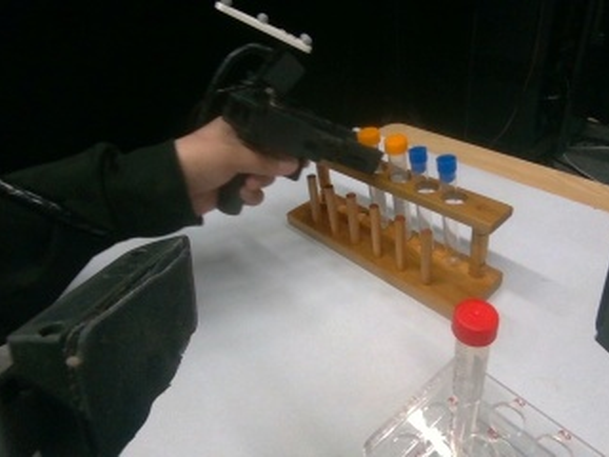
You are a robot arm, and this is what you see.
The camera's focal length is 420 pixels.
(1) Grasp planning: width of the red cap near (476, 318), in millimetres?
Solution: ~19 millimetres.
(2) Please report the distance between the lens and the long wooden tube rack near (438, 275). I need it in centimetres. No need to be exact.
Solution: ~38 centimetres.
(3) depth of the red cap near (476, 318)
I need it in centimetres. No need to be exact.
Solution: ~19 centimetres.
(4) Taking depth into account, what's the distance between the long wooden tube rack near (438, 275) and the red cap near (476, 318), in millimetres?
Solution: ~192 millimetres.
